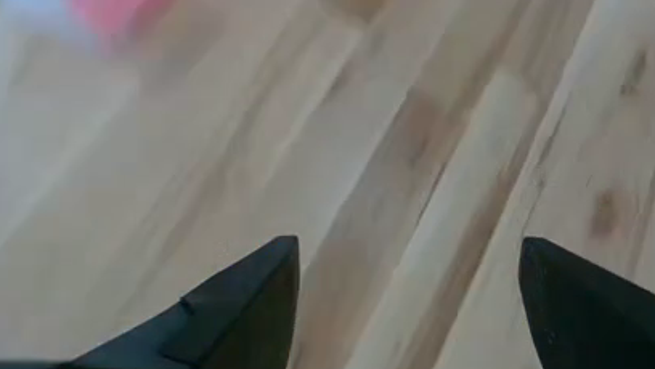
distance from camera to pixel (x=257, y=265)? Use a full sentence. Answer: Relative to the camera, pixel (x=257, y=265) sits at a depth of 0.090 m.
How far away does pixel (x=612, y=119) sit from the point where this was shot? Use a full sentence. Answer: Relative to the camera, pixel (x=612, y=119) sits at a depth of 0.343 m.
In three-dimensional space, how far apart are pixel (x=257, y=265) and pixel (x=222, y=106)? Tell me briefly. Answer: Straight-line distance, pixel (x=257, y=265) to pixel (x=222, y=106): 0.222 m.
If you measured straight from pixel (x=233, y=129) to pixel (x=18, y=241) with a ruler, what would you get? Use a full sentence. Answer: Going straight from pixel (x=233, y=129) to pixel (x=18, y=241) covers 0.118 m.
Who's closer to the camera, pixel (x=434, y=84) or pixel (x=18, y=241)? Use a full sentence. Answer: Of pixel (x=434, y=84) and pixel (x=18, y=241), the camera is closer to pixel (x=18, y=241).
